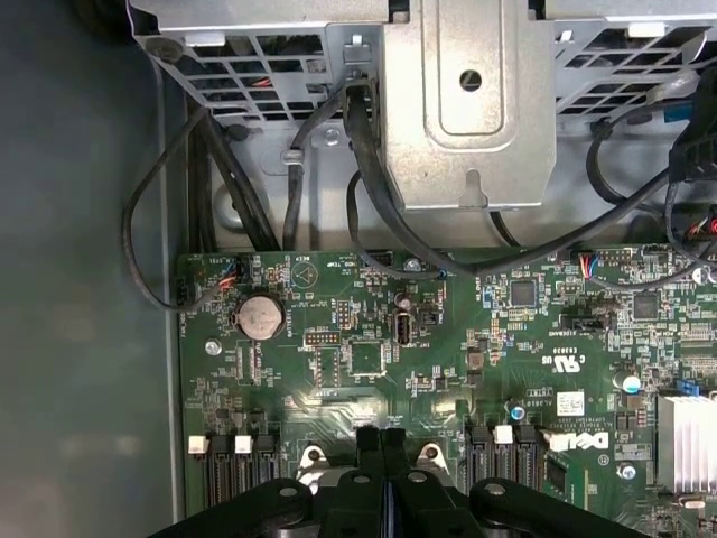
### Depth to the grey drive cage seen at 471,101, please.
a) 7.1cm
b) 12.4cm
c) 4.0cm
b

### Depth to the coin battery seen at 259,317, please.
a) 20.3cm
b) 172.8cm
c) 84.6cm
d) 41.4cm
a

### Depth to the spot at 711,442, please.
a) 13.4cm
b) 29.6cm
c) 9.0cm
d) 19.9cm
d

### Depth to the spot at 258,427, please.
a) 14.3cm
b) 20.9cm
b

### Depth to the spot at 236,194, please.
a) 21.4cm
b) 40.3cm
a

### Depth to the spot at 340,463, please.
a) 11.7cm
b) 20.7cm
b

